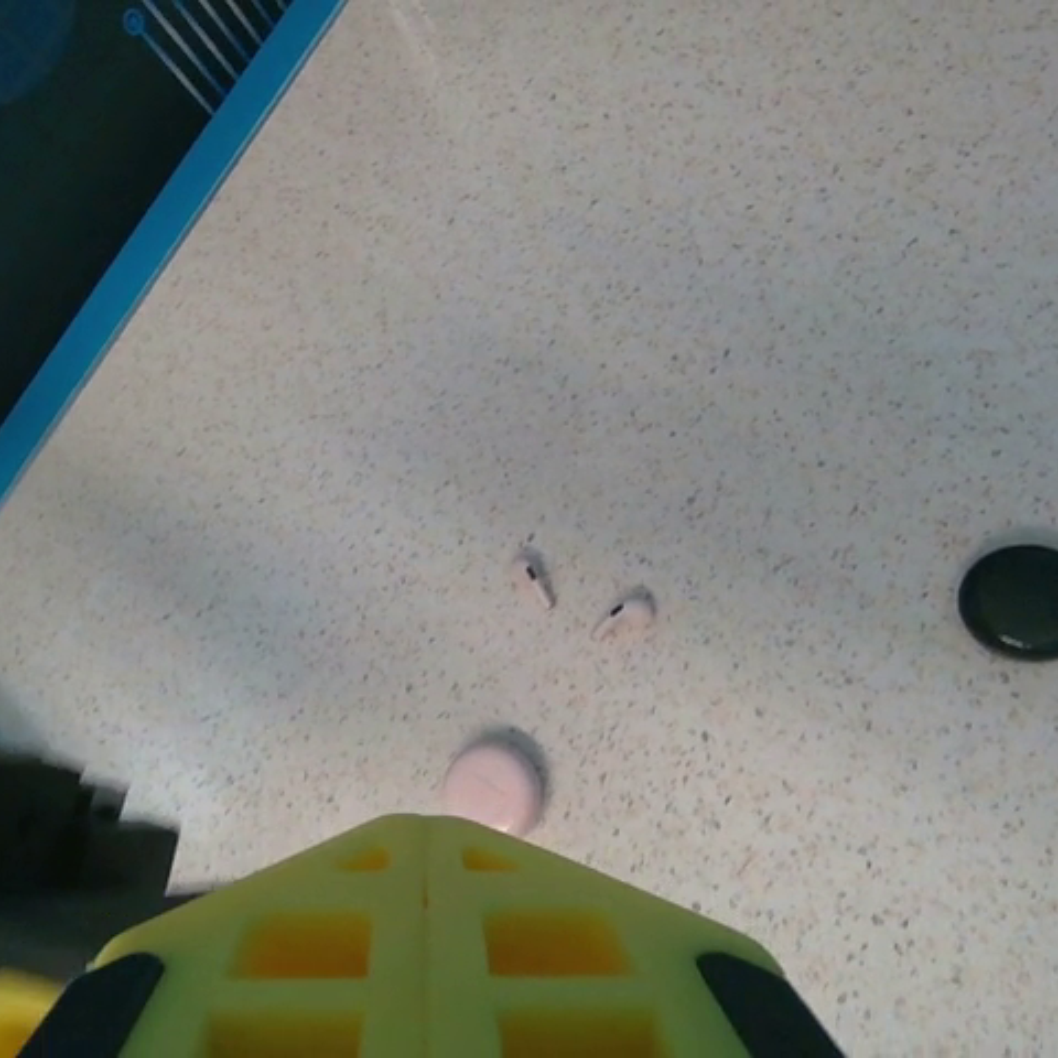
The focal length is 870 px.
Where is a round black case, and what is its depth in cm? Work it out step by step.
Position in the image: (1030, 600)
Edge pixels: (1012, 658), (1049, 547)
Size in pixels = √((1049 - 1012)² + (658 - 547)²) = 117 px
Actual size ≈ 4.8 cm
Distance = focal length · actual size / size in pixels = 870 · 4.8 / 117 = 35.7 cm
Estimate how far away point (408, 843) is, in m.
0.08
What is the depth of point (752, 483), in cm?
42.8
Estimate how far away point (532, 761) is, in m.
0.43
